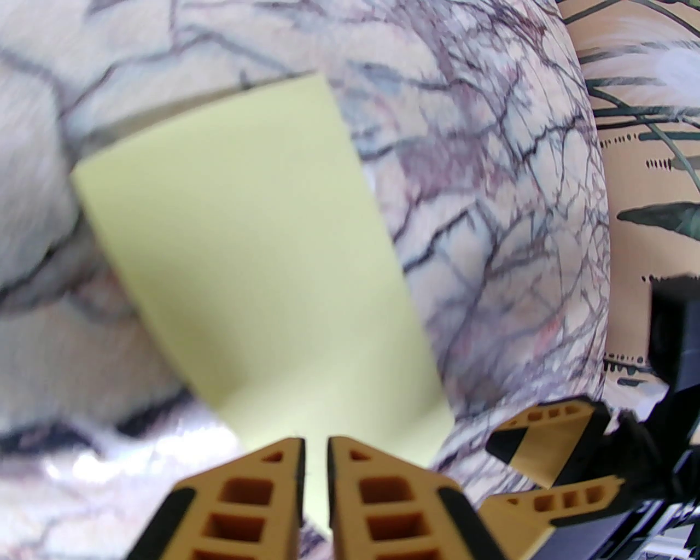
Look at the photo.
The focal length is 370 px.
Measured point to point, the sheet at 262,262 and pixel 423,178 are 3.6 inches apart.
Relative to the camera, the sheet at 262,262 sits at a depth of 4.7 inches.
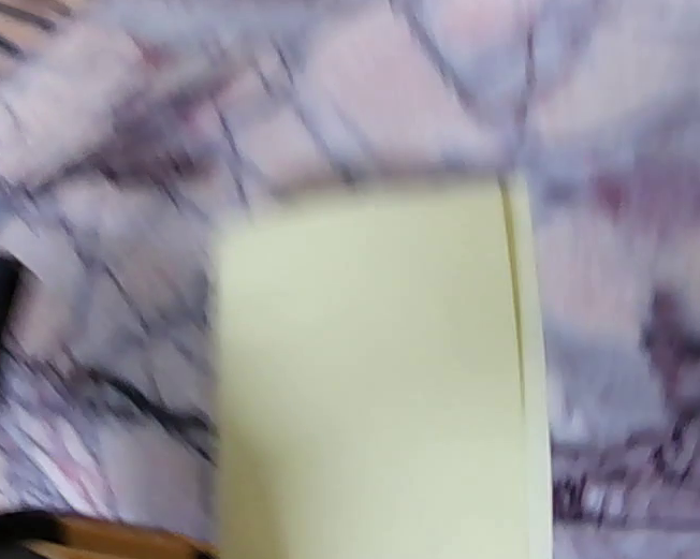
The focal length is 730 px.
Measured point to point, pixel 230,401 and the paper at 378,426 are 2.3 inches apart.
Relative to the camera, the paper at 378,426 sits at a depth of 7.4 inches.
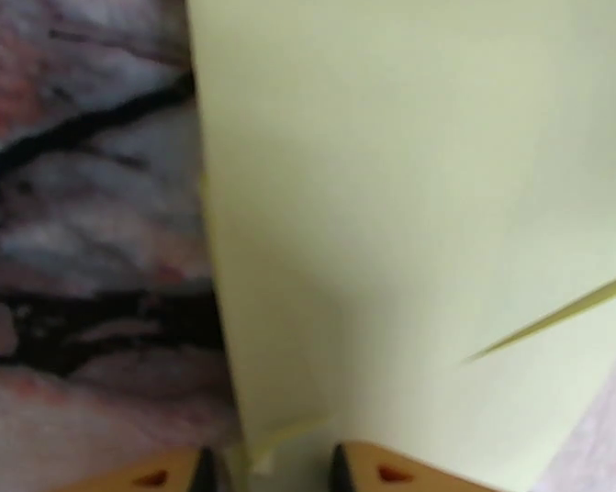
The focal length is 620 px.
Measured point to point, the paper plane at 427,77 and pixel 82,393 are 2.8 inches apart.
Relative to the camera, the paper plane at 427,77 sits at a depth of 3.5 inches.
